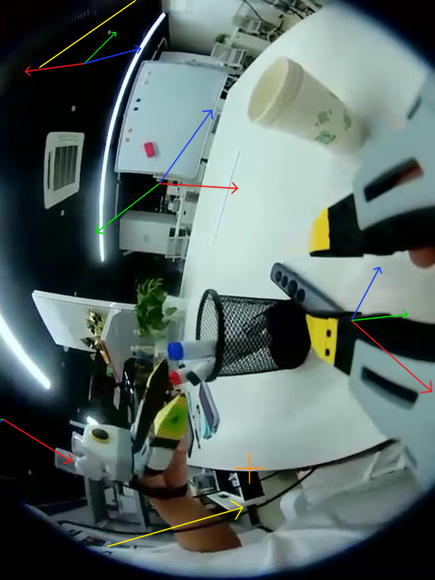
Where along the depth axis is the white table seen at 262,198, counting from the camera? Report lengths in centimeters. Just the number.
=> 29.7
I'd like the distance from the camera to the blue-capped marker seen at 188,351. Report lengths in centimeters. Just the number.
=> 12.8
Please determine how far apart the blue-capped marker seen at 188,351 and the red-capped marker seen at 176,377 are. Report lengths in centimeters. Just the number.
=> 4.8
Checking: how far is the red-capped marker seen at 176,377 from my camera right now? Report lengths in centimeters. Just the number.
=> 15.3
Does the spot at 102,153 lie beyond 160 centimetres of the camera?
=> Yes
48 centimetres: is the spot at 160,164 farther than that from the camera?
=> Yes
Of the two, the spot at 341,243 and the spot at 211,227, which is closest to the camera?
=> spot at 341,243
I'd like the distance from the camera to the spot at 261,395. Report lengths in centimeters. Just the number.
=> 23.4
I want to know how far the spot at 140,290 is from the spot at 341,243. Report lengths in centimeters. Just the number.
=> 110.0
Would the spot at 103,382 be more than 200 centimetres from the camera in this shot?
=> No
